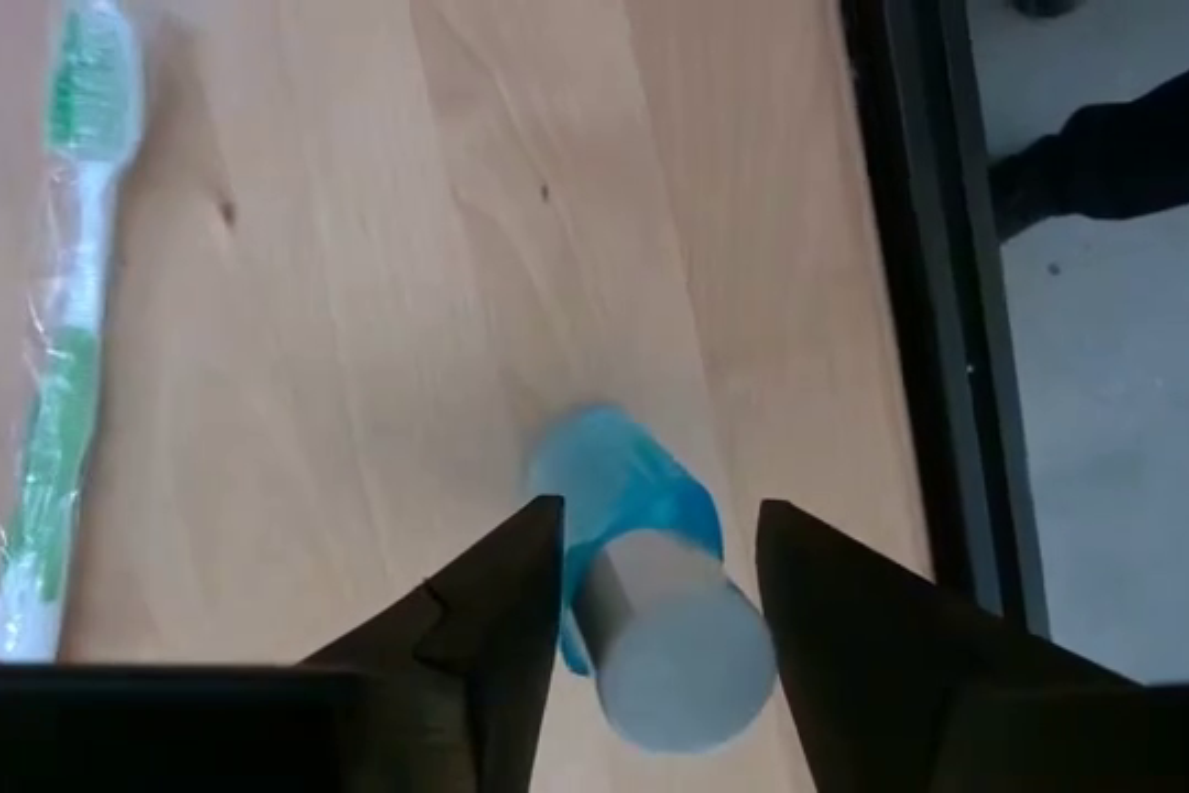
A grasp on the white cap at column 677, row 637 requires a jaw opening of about 2.0 centimeters.
